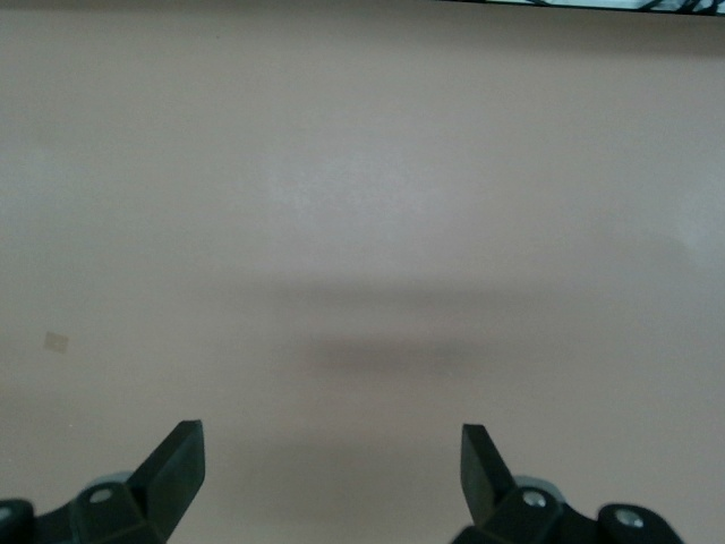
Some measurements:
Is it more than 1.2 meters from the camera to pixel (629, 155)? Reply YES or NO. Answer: NO
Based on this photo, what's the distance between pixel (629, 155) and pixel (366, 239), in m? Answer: 0.357
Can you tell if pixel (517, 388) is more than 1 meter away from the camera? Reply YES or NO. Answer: NO
